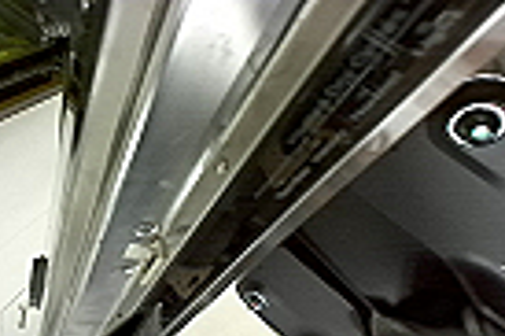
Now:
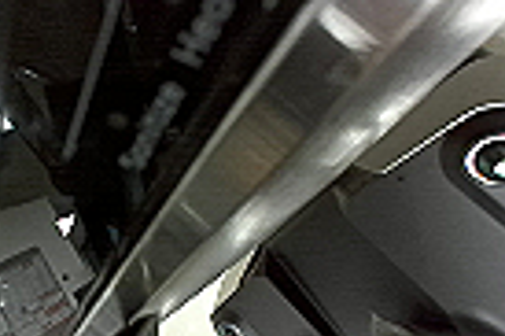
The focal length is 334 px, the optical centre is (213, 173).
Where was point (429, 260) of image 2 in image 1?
[424, 215]
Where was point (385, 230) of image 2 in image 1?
[383, 194]
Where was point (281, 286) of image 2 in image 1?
[297, 252]
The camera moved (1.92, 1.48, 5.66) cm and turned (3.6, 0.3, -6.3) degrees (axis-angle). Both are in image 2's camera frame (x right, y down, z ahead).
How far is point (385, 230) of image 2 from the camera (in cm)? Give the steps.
Match in image 1: (383, 194)
Lens distortion: small
With the camera's turn undone = (383, 194) rotated by (-3.6, -0.3, 6.3) degrees = (378, 234)
Parallax in x = 378 - 385 = -7 px, too small to triangulate
Estimated depth ~ 42.1 cm
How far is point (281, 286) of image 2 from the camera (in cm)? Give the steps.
Match in image 1: (297, 252)
Lens distortion: small
With the camera's turn undone = (297, 252) rotated by (-3.6, -0.3, 6.3) degrees = (286, 283)
Parallax in x = 286 - 281 = 5 px, too small to triangulate
Estimated depth ~ 57.9 cm
